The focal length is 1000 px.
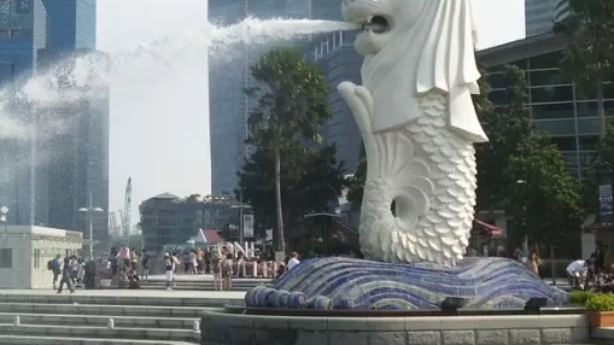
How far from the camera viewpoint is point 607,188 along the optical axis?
33300 mm

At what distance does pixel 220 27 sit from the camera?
1122 inches

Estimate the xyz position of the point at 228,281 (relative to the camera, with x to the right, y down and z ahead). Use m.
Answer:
(-2.46, 3.42, 31.41)

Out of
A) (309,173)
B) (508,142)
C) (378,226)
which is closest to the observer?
(378,226)

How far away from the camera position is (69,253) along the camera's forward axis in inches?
1415

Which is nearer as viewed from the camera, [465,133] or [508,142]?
[465,133]

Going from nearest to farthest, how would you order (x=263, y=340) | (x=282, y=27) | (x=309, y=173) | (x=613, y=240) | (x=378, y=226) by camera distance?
(x=263, y=340) < (x=378, y=226) < (x=282, y=27) < (x=613, y=240) < (x=309, y=173)

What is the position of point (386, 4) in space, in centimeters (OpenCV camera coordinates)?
(136, -288, 1718)

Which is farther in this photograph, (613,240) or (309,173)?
(309,173)

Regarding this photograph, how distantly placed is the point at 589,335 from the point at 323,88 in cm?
3335

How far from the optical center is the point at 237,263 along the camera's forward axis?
36896mm

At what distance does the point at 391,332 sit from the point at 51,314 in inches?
498

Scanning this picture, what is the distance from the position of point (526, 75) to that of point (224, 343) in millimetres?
40240

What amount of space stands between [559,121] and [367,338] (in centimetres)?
4078

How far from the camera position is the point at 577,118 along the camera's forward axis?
5103cm

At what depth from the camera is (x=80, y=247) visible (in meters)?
39.1

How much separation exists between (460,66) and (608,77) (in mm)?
22780

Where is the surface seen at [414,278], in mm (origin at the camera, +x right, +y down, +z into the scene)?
(1573, 1548, 14855)

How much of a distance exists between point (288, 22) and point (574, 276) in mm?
9095

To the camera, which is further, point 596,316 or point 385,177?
point 385,177

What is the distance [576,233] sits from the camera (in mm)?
42456

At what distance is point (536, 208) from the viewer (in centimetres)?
3897

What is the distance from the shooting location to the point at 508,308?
1478 cm
